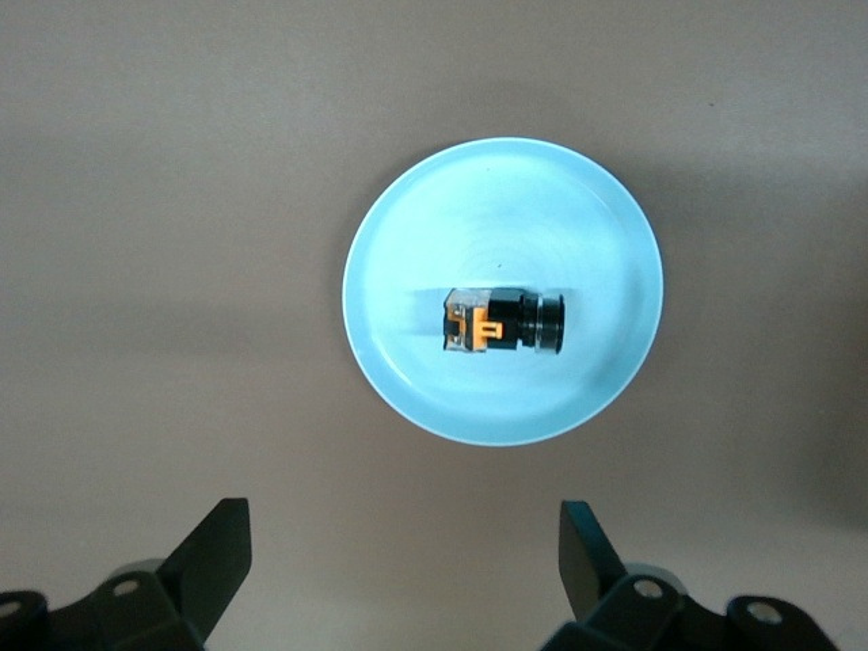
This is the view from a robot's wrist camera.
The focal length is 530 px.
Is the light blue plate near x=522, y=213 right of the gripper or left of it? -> right
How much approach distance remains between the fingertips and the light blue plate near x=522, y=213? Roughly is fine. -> 152 millimetres
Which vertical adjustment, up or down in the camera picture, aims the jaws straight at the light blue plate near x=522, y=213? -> up
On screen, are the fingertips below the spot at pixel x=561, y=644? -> no
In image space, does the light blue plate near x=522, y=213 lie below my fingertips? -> no
